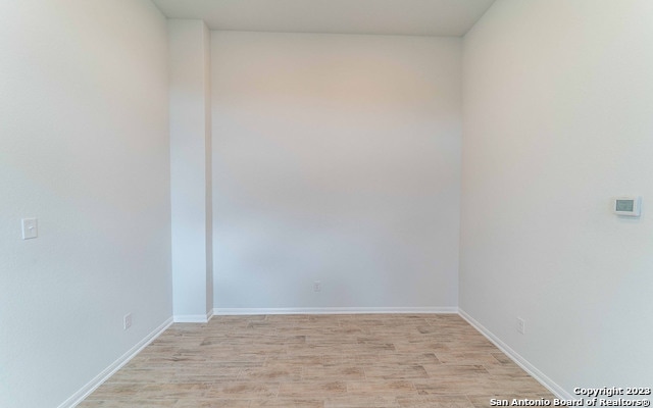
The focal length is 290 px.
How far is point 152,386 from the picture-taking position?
211cm

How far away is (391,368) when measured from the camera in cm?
231

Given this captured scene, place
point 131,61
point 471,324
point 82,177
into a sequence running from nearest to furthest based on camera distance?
point 82,177 → point 131,61 → point 471,324

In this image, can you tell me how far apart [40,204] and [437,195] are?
3433 millimetres

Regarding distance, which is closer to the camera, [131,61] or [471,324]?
[131,61]

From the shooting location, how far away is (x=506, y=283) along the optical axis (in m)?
2.57

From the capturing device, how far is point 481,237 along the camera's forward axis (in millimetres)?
2996

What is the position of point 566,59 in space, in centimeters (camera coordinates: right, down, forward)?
(159, -95, 194)

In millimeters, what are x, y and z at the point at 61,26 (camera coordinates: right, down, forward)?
(-1657, -1114, 1836)

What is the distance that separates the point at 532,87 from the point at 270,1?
2392mm

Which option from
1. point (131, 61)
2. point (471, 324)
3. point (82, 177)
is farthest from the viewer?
point (471, 324)

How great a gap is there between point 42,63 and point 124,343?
2073 millimetres

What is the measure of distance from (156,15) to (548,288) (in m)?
4.14

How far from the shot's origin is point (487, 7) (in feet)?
9.29

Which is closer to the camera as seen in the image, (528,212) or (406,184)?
(528,212)

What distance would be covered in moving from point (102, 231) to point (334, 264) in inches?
86.9

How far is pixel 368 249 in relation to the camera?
3432 mm

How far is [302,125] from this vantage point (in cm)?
335

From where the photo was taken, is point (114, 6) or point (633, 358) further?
point (114, 6)

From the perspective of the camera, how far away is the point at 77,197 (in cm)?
196

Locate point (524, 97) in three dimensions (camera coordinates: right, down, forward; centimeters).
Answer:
(158, -85, 234)

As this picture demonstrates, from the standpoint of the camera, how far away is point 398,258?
345 centimetres

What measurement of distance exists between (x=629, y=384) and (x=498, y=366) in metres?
0.89
